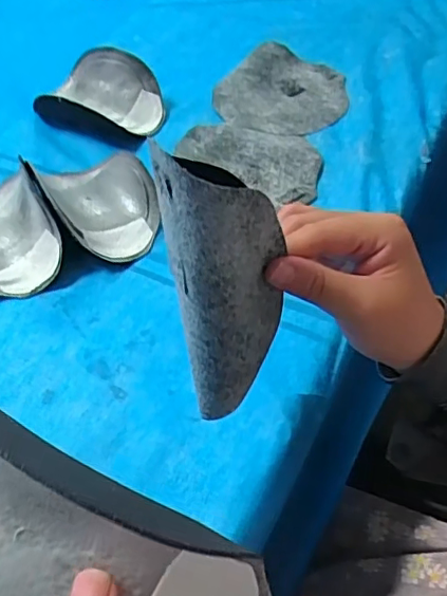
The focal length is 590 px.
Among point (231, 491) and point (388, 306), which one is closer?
point (388, 306)

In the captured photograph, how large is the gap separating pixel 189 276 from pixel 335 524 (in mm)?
404

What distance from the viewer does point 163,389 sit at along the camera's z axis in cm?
43.4

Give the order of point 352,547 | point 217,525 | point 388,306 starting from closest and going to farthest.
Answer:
point 388,306 → point 217,525 → point 352,547

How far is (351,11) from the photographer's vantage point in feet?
2.579

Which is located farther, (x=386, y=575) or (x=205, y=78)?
(x=205, y=78)

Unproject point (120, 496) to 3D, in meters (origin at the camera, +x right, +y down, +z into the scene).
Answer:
(-0.028, 0.055, 0.159)

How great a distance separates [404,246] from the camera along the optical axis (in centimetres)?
32.0

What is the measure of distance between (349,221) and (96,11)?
613mm

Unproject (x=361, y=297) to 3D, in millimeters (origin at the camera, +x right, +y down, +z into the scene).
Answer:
(72, 0, 313)

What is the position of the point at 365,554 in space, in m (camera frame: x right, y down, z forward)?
(0.128, 0.231, 0.525)

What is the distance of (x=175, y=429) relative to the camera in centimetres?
40.9

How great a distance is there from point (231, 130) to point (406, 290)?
355mm

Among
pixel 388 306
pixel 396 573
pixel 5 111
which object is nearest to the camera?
pixel 388 306

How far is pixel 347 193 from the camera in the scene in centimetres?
57.7

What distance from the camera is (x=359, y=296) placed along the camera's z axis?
313 mm

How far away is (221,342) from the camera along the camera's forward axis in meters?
0.297

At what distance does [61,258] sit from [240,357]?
240mm

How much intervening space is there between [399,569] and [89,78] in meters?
0.571

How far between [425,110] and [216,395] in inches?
18.61

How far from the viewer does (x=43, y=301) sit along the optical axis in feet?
1.611

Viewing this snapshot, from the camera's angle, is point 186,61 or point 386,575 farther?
point 186,61

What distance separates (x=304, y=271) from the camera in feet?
1.000
